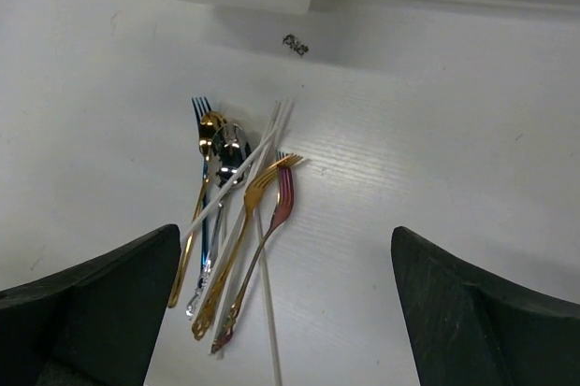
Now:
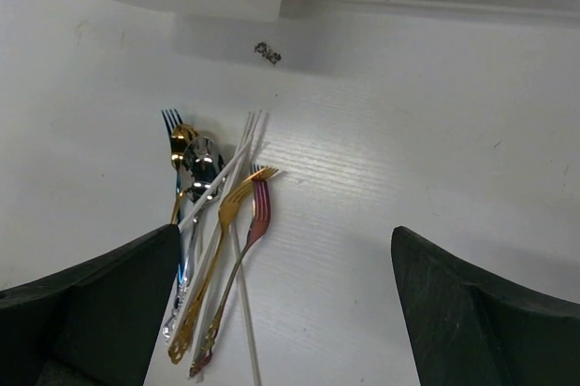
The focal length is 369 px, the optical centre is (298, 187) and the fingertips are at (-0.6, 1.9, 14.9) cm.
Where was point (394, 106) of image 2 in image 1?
[417, 98]
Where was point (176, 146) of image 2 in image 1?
[204, 132]
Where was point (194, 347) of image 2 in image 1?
[216, 325]
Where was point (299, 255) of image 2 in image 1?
[320, 240]
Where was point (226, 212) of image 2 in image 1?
[251, 197]
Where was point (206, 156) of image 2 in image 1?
[234, 142]
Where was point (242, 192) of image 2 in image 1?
[267, 178]
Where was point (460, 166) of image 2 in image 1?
[481, 160]
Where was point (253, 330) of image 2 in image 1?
[274, 311]
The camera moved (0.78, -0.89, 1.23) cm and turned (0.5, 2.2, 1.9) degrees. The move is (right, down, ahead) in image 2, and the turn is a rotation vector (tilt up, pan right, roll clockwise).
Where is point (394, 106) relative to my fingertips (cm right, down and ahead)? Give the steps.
Same point in image 1: (417, 98)
Lens distortion: small
With the camera's turn undone = (417, 98) rotated by (-0.5, -2.2, -1.9) degrees = (398, 99)
Disparity in y = 99 - 106 = -7 px, too small to triangulate
Estimated depth ≈ 29.1 cm
Right of the camera = (x - centre x) * depth / focal length = (394 - 298) * 29.1 / 369 = 7.6 cm
Down from the camera = (y - centre y) * depth / focal length = (106 - 187) * 29.1 / 369 = -6.4 cm
Offset = (right, down, depth) - fingertips = (7.6, -6.4, 29.1) - (-0.6, 1.9, 14.9) = (8.2, -8.3, 14.2) cm
Between the fingers? no
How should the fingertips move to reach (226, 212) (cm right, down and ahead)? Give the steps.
Same point in image 1: (251, 197)
Lens distortion: small
With the camera's turn undone = (251, 197) rotated by (-0.5, -2.2, -1.9) degrees = (237, 202)
Disparity in x = 237 - 226 = 11 px
Pixels from centre = 237 - 298 = -61 px
Depth = (focal length * move right - pixels from centre * move ahead) / disparity = (369 * 0.78 - (-61) * 1.23) / 11 = (287.82 - (-75.03)) / 11 = 362.85 / 11 = 33.0 cm
Right of the camera = (x - centre x) * depth / focal length = (226 - 298) * 33.0 / 369 = -6.4 cm
Down from the camera = (y - centre y) * depth / focal length = (212 - 187) * 33.0 / 369 = 2.2 cm
Offset = (right, down, depth) - fingertips = (-6.4, 2.2, 33.0) - (-0.6, 1.9, 14.9) = (-5.8, 0.3, 18.1) cm
Between the fingers? no
